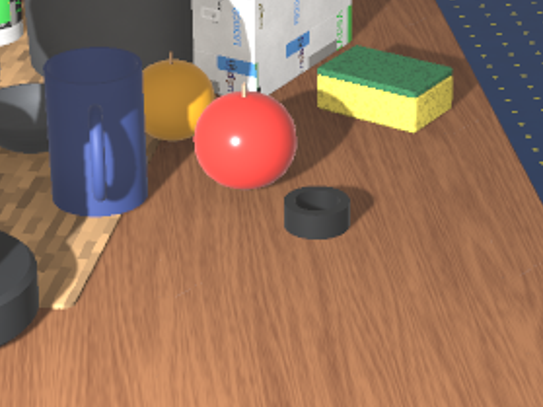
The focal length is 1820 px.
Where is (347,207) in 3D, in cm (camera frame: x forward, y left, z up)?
(128.2, -5.3, -0.3)

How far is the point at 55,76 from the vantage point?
4.304 feet

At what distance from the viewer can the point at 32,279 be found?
3.816 ft

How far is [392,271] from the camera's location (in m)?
1.24

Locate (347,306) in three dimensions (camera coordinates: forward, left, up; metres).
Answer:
(1.196, -0.049, -0.067)

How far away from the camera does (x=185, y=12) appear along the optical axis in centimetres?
150.4

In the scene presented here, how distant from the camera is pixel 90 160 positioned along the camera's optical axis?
50.71 inches

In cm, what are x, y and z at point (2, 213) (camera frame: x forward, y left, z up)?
(131.5, 19.4, -0.7)

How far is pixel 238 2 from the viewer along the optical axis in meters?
1.46

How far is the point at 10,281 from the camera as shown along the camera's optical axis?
1.15m

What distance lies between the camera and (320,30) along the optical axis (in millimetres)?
1555

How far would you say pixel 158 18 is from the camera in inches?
58.64
